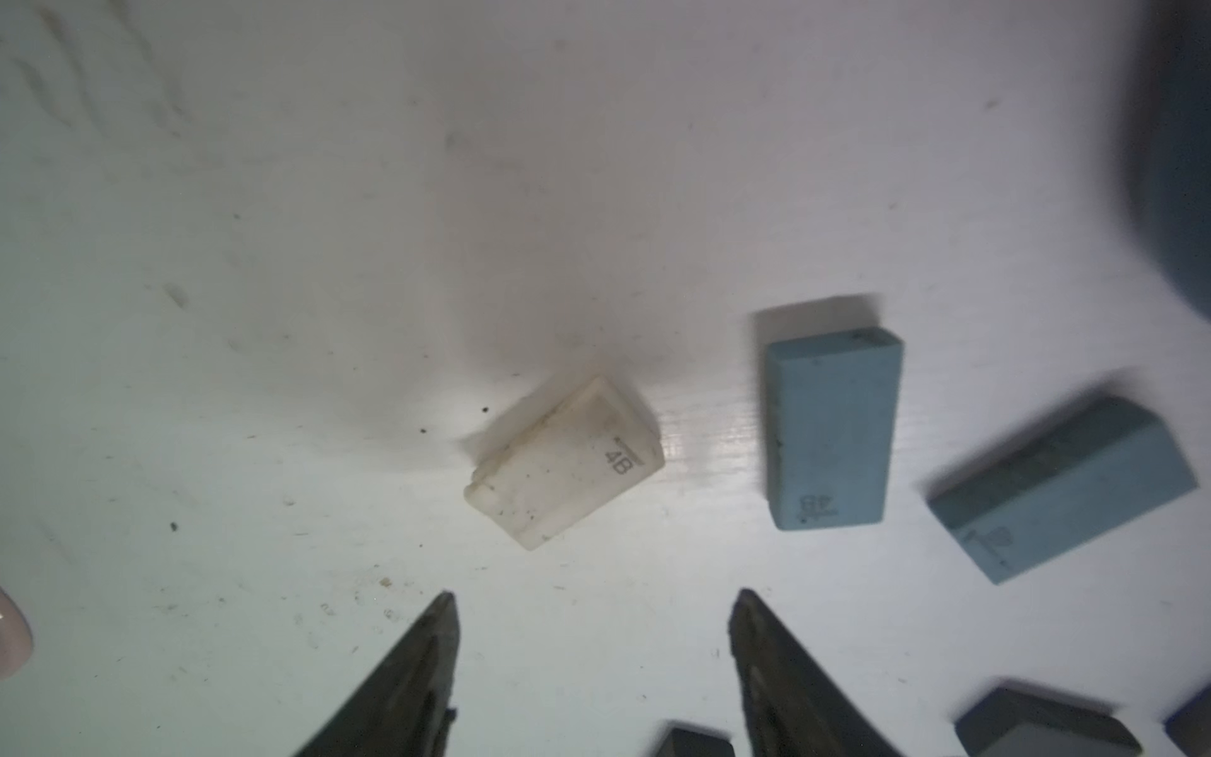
Prompt: Would you mind estimating how wide the off-white eraser at pixel (x=590, y=450) is? In centimeters, please.
Response: 2.5

Prompt: Roughly how long would you say the off-white eraser at pixel (x=590, y=450) is? In centimeters, please.
Response: 4.5

Prompt: Of the two, the dark eraser at pixel (x=1015, y=723) and the off-white eraser at pixel (x=590, y=450), which is closest to the camera?
Response: off-white eraser

Prompt: What's the straight distance from the dark eraser at pixel (x=1015, y=723) over to the off-white eraser at pixel (x=590, y=450)? In centimeters, please.
Response: 16.1

